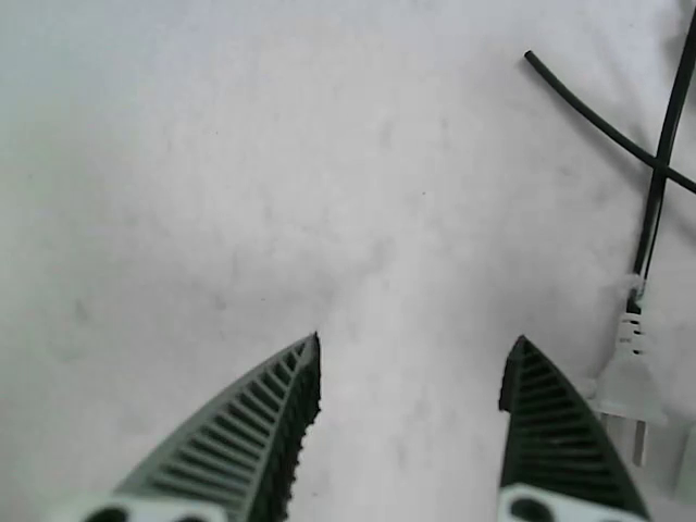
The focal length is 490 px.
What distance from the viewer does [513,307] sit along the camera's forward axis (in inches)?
7.58

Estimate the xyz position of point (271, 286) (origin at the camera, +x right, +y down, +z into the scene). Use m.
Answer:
(-0.031, 0.010, 0.200)

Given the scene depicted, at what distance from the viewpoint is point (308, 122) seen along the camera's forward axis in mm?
211

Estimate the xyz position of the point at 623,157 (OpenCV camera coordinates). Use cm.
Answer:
(11.2, -4.3, 20.0)

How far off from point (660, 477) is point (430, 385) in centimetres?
8.9

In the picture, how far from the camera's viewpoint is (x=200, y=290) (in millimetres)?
201

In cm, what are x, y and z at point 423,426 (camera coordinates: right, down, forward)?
(2.8, 6.2, 18.7)

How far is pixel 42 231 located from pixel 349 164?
134mm

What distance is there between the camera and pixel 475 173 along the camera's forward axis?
0.20 metres

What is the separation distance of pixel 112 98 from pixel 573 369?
223 mm

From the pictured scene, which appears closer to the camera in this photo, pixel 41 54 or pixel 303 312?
pixel 303 312

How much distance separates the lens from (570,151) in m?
0.20

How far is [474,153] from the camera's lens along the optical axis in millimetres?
204

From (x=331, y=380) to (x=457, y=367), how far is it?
0.161 ft

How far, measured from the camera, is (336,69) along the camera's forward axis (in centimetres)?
21.5

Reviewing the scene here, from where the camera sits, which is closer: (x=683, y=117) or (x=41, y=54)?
(x=683, y=117)

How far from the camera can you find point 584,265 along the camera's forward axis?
0.636ft

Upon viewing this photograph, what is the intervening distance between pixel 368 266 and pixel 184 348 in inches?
3.18

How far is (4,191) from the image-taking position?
0.703ft

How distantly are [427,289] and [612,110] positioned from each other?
0.353 ft

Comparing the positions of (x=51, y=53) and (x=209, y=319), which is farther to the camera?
(x=51, y=53)
